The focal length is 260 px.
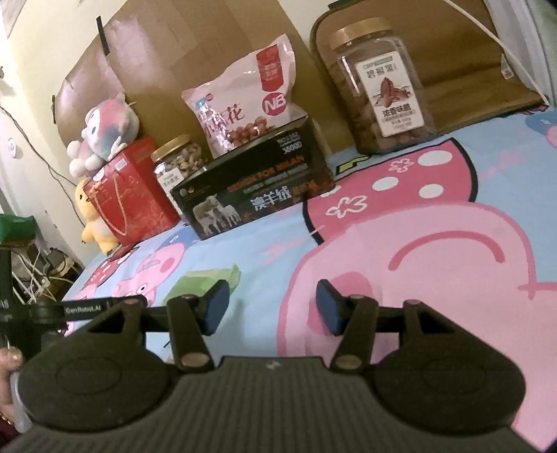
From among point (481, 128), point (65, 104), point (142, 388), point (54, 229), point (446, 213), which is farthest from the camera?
point (54, 229)

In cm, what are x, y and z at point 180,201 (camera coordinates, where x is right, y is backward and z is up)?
(-12.3, -32.9, 3.0)

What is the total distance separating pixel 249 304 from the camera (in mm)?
192

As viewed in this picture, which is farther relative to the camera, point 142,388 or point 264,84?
point 264,84

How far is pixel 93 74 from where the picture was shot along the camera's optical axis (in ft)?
1.552

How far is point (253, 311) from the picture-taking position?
0.184 m

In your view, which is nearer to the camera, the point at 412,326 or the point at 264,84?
the point at 412,326

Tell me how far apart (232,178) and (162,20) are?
1.382 feet

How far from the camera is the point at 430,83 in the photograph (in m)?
0.336

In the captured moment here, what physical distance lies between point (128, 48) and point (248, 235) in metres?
0.532

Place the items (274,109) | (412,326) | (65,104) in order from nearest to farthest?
(412,326), (274,109), (65,104)

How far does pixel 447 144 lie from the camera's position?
0.238m

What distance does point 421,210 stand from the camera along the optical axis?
0.179 metres

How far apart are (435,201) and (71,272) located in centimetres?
95.5

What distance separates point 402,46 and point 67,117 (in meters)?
0.855

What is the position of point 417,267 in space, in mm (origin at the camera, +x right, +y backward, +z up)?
(89, -141, -27)

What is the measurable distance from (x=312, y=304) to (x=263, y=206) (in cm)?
17.4

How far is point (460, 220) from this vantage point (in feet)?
0.487

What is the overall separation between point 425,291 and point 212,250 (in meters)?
0.243

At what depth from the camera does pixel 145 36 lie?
40.6 cm

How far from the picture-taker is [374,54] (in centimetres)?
23.8

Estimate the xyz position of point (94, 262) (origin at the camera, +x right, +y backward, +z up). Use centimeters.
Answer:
(-52.4, -62.8, -11.4)

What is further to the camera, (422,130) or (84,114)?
(84,114)
